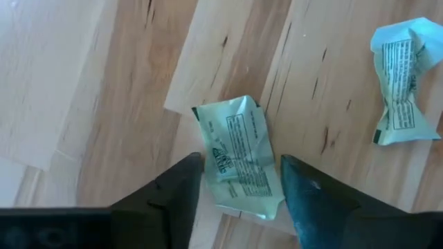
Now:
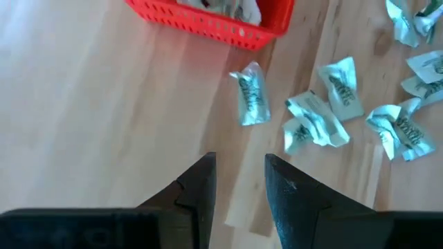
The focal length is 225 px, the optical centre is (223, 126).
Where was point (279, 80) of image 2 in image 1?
out of view
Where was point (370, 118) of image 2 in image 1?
out of view
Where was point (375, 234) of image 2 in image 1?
on the gripper
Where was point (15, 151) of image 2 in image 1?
out of view
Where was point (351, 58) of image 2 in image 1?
out of view
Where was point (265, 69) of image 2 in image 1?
out of view
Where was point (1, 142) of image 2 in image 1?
out of view
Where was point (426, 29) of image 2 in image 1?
out of view
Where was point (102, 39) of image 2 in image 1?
out of view
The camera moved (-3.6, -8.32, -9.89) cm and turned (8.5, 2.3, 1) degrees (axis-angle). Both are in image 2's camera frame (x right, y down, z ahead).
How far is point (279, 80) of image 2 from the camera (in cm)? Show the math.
In image 1: out of view, so can't triangulate
Estimated depth ≈ 22.9 cm
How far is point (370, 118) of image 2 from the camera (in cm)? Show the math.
In image 1: out of view, so can't triangulate
Estimated depth ≈ 22.1 cm
